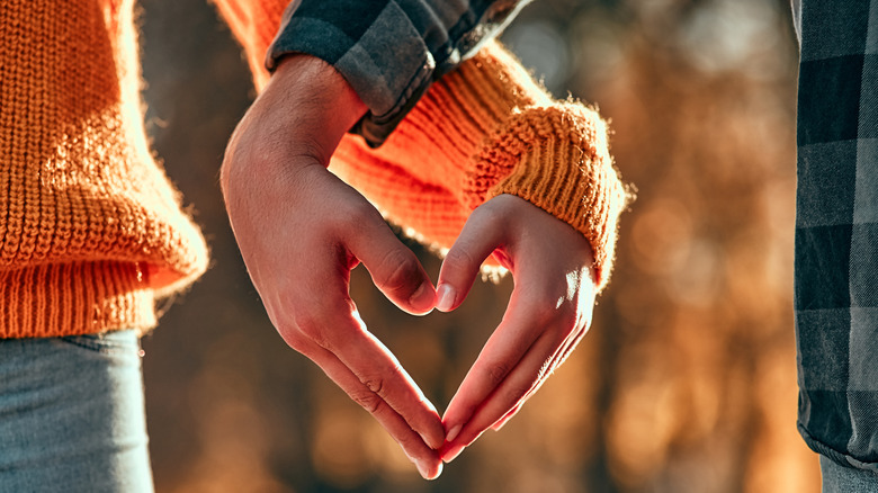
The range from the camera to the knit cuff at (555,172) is 58.6 centimetres.
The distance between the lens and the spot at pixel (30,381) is 61.8 centimetres.
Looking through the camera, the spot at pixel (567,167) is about 59.3 centimetres away.
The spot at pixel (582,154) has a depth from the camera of 60.6 centimetres.
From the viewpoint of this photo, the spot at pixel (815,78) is 56.3 centimetres away.
